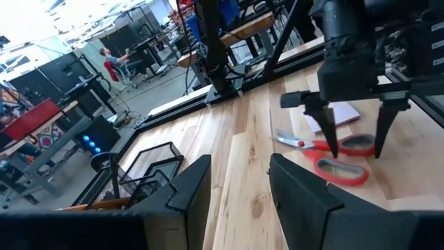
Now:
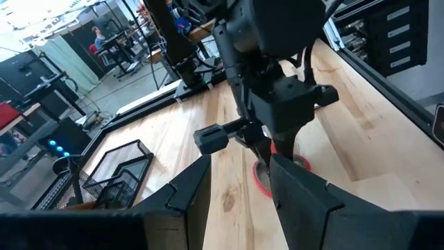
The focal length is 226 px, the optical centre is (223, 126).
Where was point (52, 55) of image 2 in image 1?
[90, 57]
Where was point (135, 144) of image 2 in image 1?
[167, 146]
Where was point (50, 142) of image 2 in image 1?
[84, 138]
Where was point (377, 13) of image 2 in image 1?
[419, 24]
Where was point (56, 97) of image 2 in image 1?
[91, 96]
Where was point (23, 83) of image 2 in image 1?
[64, 82]
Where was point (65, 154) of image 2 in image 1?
[96, 149]
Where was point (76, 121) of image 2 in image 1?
[108, 119]
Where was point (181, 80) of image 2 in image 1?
[211, 86]
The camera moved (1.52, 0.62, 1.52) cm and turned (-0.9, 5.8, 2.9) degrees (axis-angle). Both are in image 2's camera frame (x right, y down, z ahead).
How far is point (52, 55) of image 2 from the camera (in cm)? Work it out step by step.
Match in image 1: (90, 57)
Lens distortion: small
Corrected for the turn = (90, 57) rotated by (0.9, -5.8, -2.9) degrees = (53, 56)
Disparity in x = 53 - 52 = 1 px, too small to triangulate
Depth ≈ 415.5 cm
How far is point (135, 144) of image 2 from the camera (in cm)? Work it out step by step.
Match in image 1: (167, 146)
Lens distortion: small
Corrected for the turn = (167, 146) rotated by (0.9, -5.8, -2.9) degrees = (143, 146)
Disparity in x = 143 - 135 = 8 px, too small to triangulate
Depth ≈ 50.0 cm
